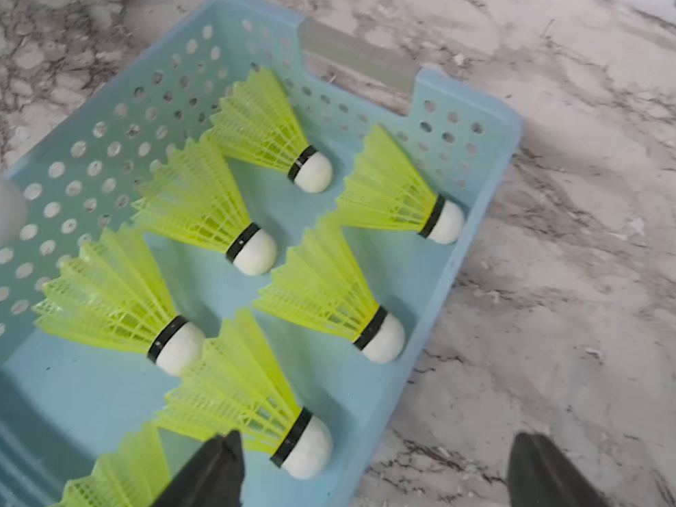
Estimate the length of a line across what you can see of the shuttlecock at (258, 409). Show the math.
Real size ≈ 7.5 cm
Endpoints: (197, 362), (326, 462)
Size in the image = √((326 − 197)² + (462 − 362)²) = 163 px
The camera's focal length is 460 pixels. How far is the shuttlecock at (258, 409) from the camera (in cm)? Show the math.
Depth = focal length × real size ÷ size in the image = 460 × 7.5 ÷ 163 = 21.2 cm
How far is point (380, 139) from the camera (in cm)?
26.7
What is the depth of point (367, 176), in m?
0.262
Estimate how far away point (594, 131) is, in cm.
34.5
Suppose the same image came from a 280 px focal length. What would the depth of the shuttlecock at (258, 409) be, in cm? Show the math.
Depth = focal length × real size ÷ size in the image = 280 × 7.5 ÷ 163 = 12.9 cm
